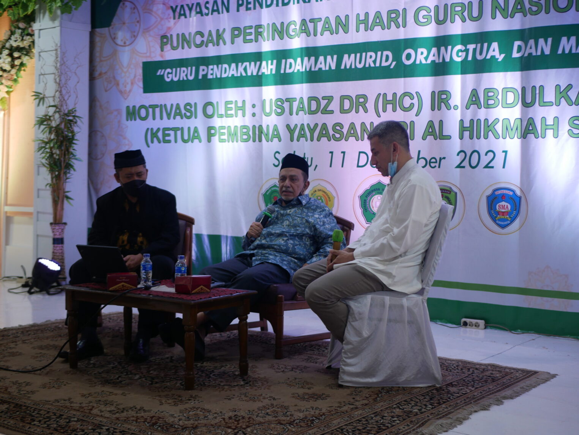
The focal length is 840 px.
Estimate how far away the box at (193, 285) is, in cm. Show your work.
Opposite edges: (174, 285), (211, 283)
Real span: about 19.2 cm
Apparent span = sqrt((211 - 174)^2 + (285 - 283)^2) = 37 px
Distance from the camera = focal length * real span / apparent span = 840 * 19.2 / 37 = 435.9 cm
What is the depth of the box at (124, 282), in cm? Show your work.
Opposite edges: (106, 282), (138, 280)
Real span: about 17.1 cm
Apparent span = sqrt((138 - 106)^2 + (282 - 280)^2) = 32 px
Distance from the camera = focal length * real span / apparent span = 840 * 17.1 / 32 = 448.9 cm
